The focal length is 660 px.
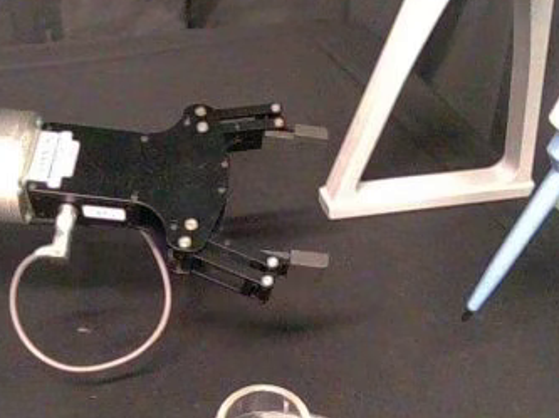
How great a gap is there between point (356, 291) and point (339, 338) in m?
0.044

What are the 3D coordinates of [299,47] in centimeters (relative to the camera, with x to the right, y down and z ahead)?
(2.0, -16.9, 71.4)

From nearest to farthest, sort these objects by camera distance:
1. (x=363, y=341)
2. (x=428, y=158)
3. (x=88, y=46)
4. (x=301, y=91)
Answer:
(x=363, y=341)
(x=428, y=158)
(x=301, y=91)
(x=88, y=46)

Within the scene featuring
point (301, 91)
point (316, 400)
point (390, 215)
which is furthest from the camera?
point (301, 91)

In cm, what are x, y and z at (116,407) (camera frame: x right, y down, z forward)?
(-8.7, 10.7, 34.3)

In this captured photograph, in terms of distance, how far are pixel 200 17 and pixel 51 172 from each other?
47.0cm

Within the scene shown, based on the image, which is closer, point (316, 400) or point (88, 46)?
point (316, 400)

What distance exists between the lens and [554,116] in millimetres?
276

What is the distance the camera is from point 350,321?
1.351ft

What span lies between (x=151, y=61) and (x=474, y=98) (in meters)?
0.385

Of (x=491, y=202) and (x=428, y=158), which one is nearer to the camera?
(x=491, y=202)

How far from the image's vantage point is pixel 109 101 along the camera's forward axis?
0.609 meters

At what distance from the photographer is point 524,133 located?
49.0 centimetres

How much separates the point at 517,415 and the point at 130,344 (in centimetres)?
21.9

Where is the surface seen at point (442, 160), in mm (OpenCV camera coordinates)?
(131, -39, 559)

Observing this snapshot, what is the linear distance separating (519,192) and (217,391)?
293 millimetres

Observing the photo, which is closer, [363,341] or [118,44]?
[363,341]

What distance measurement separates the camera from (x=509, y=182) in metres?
0.520

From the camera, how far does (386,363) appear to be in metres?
0.389

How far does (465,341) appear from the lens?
41.0 centimetres

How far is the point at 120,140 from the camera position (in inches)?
12.94

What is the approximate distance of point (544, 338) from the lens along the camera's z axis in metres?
0.416

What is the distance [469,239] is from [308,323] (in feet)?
0.479
